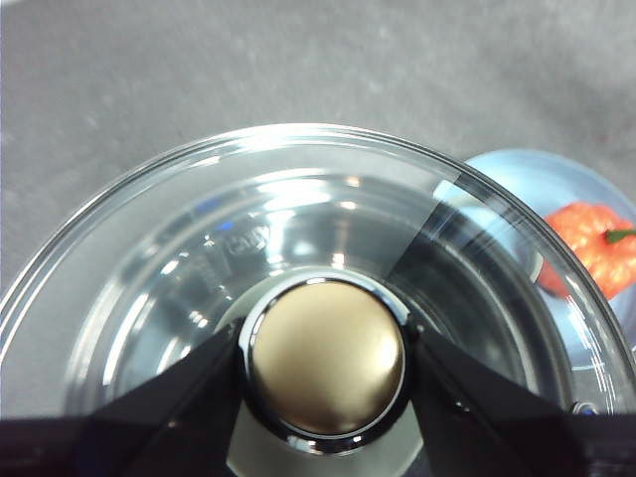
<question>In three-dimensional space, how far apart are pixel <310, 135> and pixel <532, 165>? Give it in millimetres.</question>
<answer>322</answer>
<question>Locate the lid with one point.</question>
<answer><179, 288></answer>
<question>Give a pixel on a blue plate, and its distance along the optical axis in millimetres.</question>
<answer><537, 184>, 443mm</answer>
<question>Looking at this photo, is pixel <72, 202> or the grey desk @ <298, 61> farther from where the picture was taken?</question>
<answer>grey desk @ <298, 61></answer>
